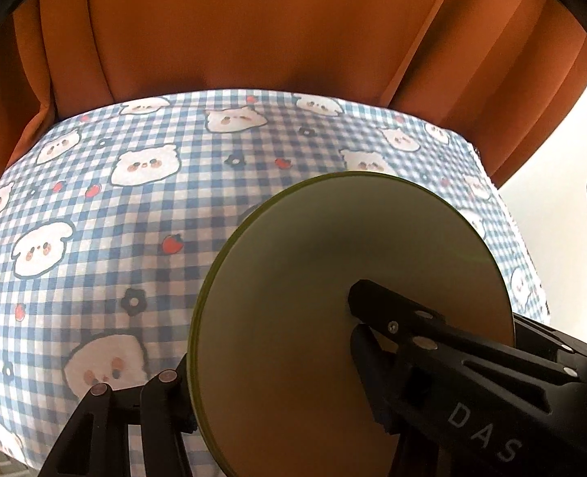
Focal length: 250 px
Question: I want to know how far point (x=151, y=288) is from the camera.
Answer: roughly 20.8 cm

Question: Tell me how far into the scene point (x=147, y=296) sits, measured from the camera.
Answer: roughly 20.3 cm

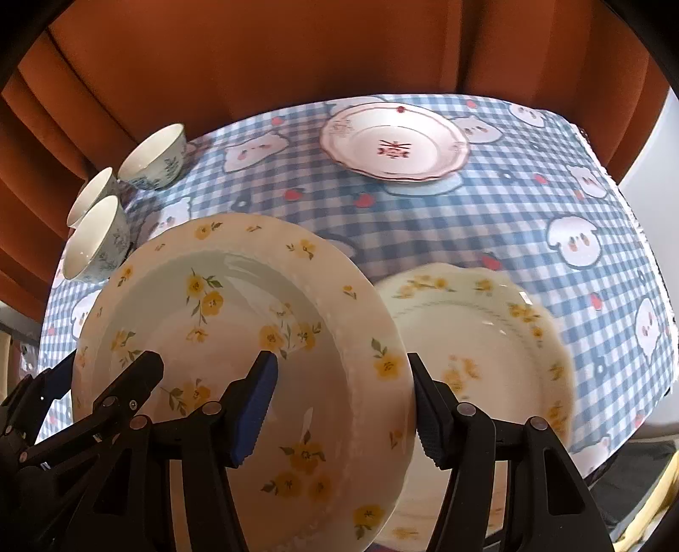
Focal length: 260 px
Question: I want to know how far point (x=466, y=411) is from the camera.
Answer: roughly 7.1 cm

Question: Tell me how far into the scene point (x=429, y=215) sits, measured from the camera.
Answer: roughly 24.8 cm

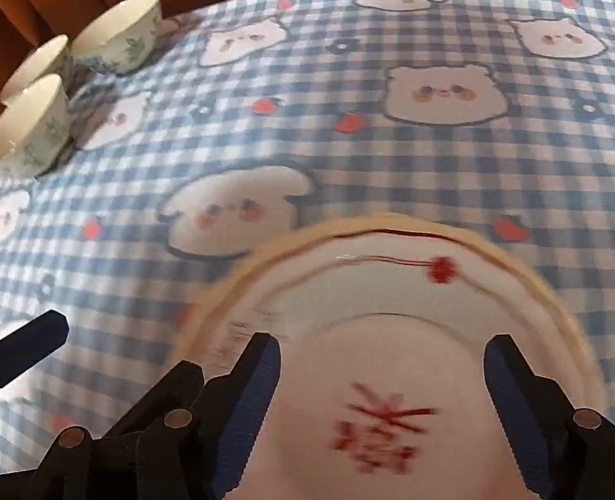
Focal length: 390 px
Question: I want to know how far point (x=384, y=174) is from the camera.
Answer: roughly 25.5 cm

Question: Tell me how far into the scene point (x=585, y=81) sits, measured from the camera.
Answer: roughly 25.7 cm

